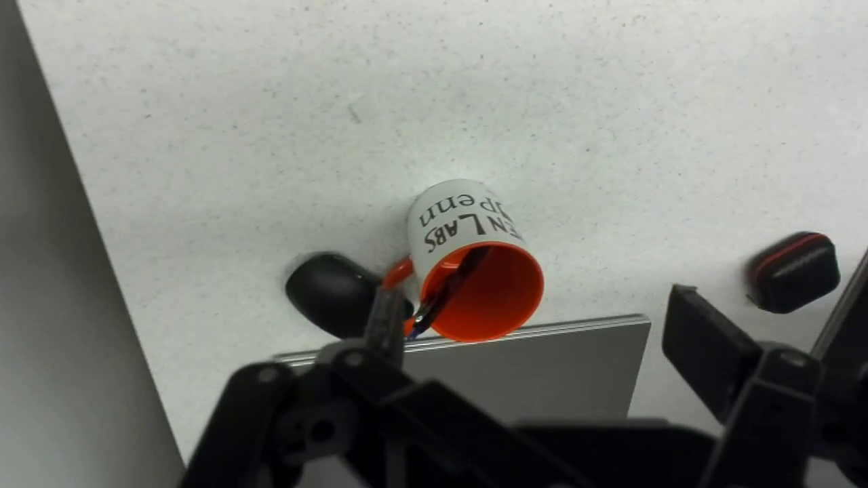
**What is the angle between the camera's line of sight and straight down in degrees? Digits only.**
32

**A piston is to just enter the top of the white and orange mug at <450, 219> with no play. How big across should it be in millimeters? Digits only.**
76

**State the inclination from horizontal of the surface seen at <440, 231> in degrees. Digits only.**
90

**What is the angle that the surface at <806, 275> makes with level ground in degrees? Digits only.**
7

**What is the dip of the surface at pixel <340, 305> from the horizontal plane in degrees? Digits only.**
5

